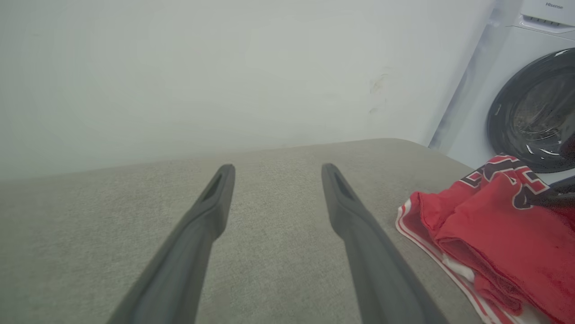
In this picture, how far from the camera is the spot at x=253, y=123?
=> 59cm.
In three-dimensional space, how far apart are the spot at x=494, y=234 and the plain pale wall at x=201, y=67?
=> 54cm.
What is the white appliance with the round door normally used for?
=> It is normally used for washing clothes and other laundry.
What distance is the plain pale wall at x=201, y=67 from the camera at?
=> 47cm.
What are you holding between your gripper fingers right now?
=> Nothing, the gripper is empty.
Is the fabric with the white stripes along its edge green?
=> No, it's red.
